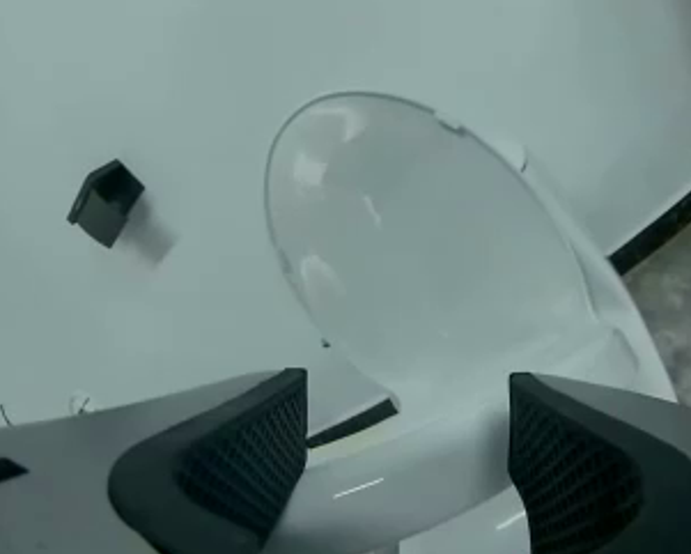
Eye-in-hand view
<question>Checking: how far is pixel (556, 118) from my camera right now?</question>
<answer>0.55 m</answer>
<question>Work out how far pixel (428, 145) is from the camera's viewpoint.</question>
<answer>0.33 m</answer>
<question>Does pixel (467, 290) fall at a range of less than 0.53 m from the camera?</question>
<answer>Yep</answer>
<question>depth check: pixel (92, 155) beyond pixel (646, 14)?</question>
<answer>Yep</answer>
